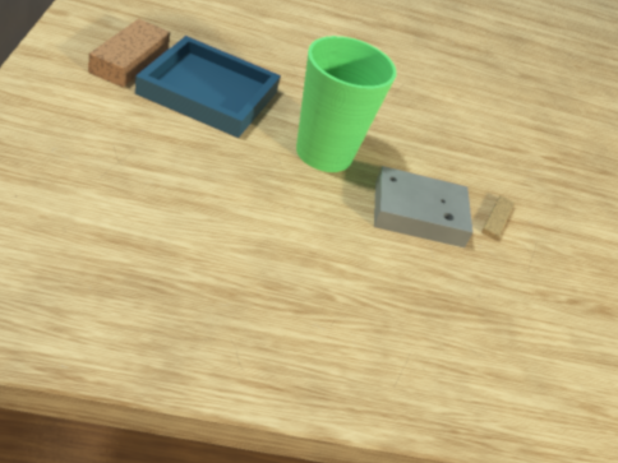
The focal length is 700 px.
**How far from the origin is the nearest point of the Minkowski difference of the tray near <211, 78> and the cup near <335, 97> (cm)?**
~4.4 cm

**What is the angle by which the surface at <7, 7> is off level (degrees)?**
~90 deg

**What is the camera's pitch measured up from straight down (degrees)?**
~46 deg

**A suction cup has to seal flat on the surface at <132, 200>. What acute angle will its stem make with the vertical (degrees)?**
~0 deg

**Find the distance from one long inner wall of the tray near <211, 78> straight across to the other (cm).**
~7.6 cm

